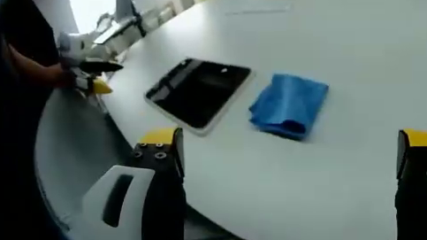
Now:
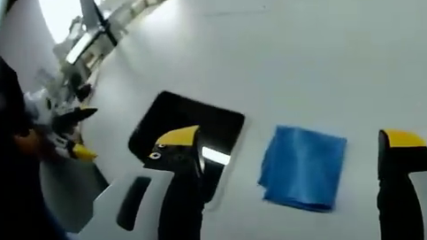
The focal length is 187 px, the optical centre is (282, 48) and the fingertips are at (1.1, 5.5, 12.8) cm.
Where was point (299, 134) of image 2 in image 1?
[290, 79]
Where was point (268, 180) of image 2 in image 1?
[257, 108]
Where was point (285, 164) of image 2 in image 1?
[274, 99]
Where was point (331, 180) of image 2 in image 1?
[311, 111]
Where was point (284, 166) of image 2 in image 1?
[273, 100]
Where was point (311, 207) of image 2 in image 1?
[289, 131]
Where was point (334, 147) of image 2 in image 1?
[317, 88]
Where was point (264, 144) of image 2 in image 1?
[261, 87]
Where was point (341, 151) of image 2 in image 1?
[322, 92]
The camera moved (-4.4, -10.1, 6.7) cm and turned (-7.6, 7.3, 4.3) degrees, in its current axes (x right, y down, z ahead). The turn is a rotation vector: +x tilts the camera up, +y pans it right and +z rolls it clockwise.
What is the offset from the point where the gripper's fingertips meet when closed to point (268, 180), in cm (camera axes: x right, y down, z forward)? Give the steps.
In image 1: (257, 108)
Lens distortion: too large to triangulate
Estimated depth ≈ 18.0 cm
Right of the camera ≈ -1.7 cm
Down from the camera ≈ 15.6 cm
From the fingertips = (right, down, depth) - fingertips = (-1.7, 15.6, 18.0) - (1.1, 5.5, 12.8) = (-2.8, 10.1, 5.2) cm
Between the fingers? no
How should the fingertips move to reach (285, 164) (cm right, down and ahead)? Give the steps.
In image 1: (274, 99)
Lens distortion: too large to triangulate
Estimated depth ≈ 19.3 cm
Right of the camera ≈ 0.4 cm
Down from the camera ≈ 13.9 cm
From the fingertips = (right, down, depth) - fingertips = (0.4, 13.9, 19.3) - (1.1, 5.5, 12.8) = (-0.7, 8.4, 6.5) cm
Between the fingers? no
